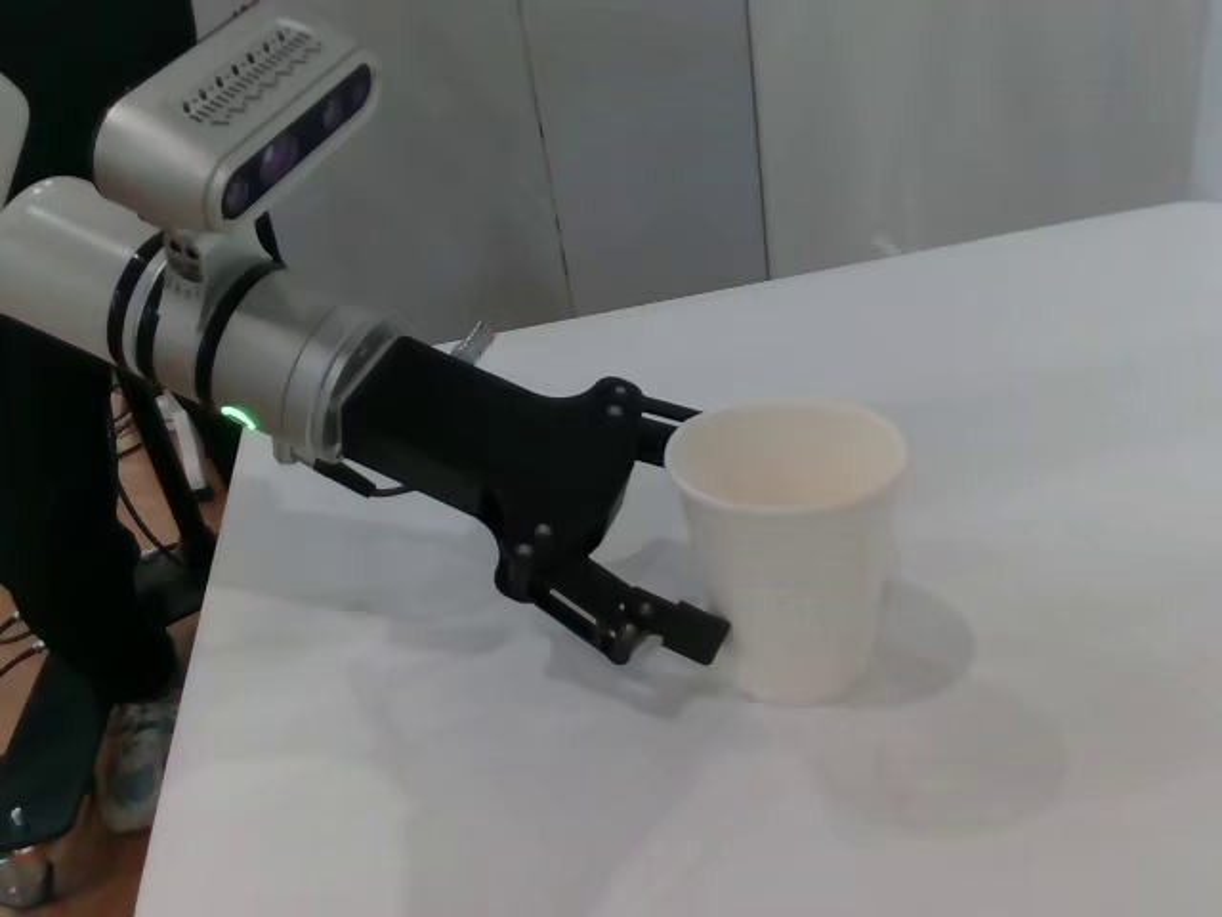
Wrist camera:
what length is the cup about 100mm
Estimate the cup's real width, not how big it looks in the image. about 61mm
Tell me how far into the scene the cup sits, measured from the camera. about 344mm
